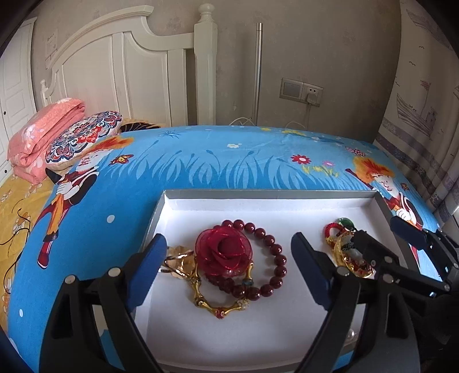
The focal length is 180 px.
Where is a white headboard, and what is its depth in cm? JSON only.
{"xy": [114, 64], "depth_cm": 56.3}
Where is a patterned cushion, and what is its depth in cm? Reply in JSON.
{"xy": [109, 124], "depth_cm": 49.9}
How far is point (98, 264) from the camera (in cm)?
14.0
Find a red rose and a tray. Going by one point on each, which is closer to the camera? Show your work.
Red rose: pixel (223, 250), depth ≈ 12.9 cm
Tray: pixel (266, 337), depth ≈ 10.4 cm
Compare the depths: 10.4 < 12.9
Closer to the camera: tray
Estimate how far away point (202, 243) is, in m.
0.136
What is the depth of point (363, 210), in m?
0.203
